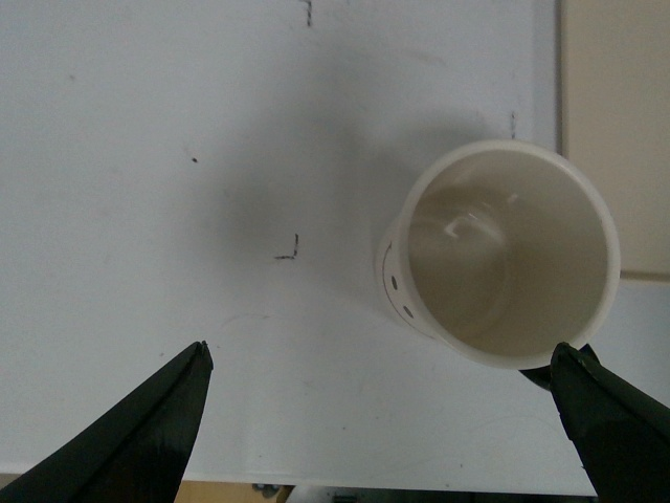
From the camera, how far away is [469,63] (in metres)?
0.28

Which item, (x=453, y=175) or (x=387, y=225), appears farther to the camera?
(x=387, y=225)

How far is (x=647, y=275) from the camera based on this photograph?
26.2 centimetres

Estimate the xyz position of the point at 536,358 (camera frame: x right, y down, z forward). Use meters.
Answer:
(0.080, 0.040, 0.165)

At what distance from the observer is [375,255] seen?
253 millimetres

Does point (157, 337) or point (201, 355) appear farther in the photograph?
point (157, 337)

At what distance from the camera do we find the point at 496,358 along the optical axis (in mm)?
163

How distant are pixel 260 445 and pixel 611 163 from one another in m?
0.28

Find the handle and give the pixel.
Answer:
[543,375]

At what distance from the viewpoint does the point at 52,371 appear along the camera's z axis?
0.753 ft

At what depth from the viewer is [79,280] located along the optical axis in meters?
0.24

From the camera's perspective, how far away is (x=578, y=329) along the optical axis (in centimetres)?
17.0

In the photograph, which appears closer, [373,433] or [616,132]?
[373,433]

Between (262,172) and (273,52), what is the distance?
81 mm

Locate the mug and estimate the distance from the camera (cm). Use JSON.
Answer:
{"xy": [501, 252], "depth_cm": 25.8}

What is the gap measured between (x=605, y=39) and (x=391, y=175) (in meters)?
0.18

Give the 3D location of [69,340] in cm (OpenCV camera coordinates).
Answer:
(-14.9, 4.6, 23.3)

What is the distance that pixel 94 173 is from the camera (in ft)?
0.81

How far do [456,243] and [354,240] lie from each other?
6.4 centimetres
